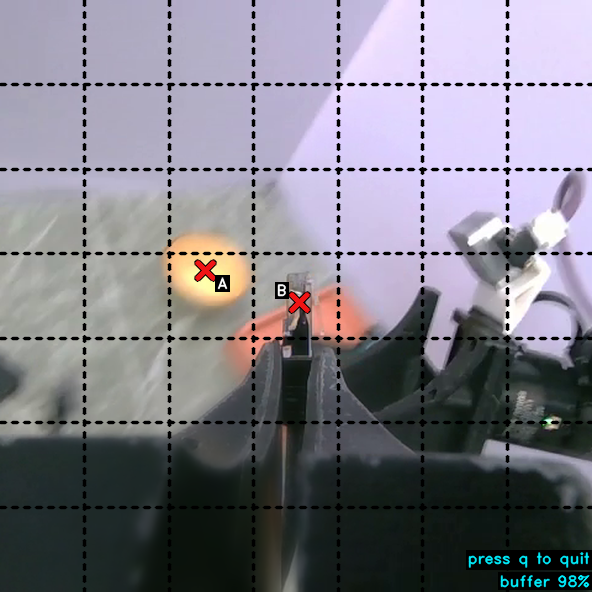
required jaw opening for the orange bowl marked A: 11 cm
